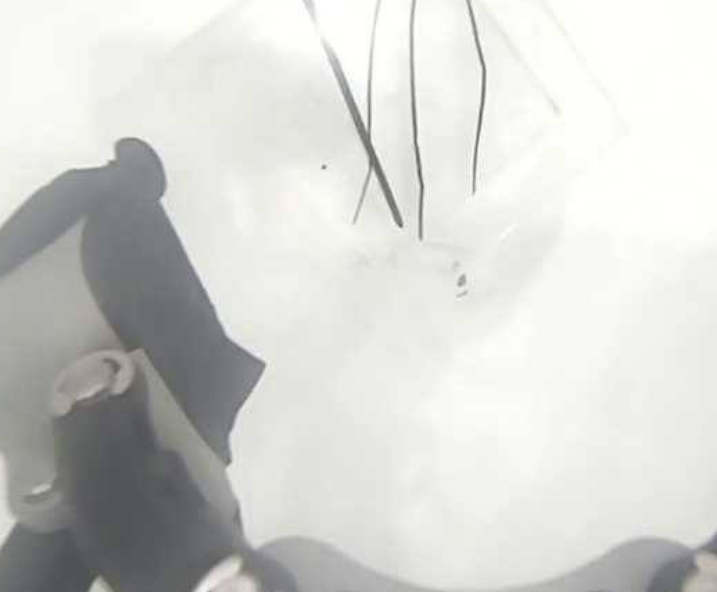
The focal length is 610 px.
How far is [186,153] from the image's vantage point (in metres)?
0.198

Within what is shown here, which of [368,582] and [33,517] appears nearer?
[368,582]

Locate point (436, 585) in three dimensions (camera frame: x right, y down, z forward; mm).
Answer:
(35, 109, 264)

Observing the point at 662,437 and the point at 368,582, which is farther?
the point at 662,437

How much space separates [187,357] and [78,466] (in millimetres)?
23

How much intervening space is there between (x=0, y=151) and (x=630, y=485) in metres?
0.253

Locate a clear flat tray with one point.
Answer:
(551, 54)

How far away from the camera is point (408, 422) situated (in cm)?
23.8

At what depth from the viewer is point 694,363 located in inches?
9.46

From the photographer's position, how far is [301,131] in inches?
7.75

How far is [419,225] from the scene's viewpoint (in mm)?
211

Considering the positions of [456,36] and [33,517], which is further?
[456,36]

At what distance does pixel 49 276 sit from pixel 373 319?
0.431 ft

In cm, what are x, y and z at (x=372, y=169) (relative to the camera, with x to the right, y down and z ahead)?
(0.6, -4.3, 20.3)

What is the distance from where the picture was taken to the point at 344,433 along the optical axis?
23.7cm

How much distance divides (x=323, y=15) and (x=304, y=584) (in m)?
0.163

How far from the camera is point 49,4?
0.595 feet

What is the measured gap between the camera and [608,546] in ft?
0.877
